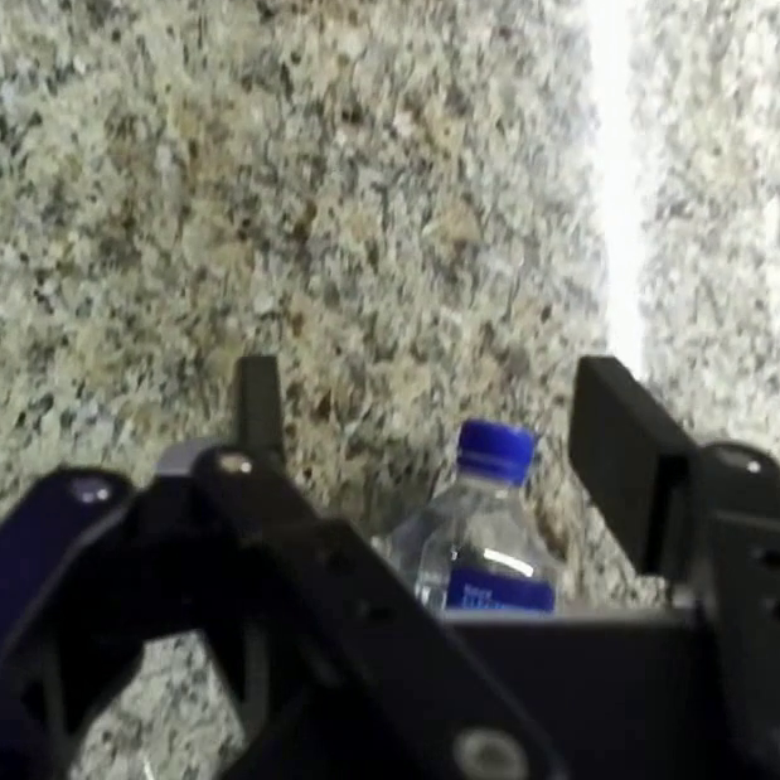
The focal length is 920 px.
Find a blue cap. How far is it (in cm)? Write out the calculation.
Location: (494, 444)
Opposite edges: (457, 439), (532, 461)
Size in the image = √((532 − 457)² + (461 − 439)²) = 78 px
Actual size ≈ 3.1 cm
Depth = focal length × actual size / size in the image = 920 × 3.1 / 78 = 36.6 cm
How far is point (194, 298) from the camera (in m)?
0.39
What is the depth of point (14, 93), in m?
0.37
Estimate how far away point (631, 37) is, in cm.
46.1
